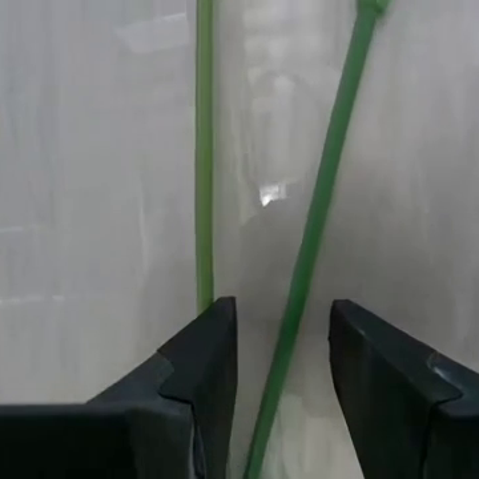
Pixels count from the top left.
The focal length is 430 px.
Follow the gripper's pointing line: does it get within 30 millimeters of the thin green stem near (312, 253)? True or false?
true
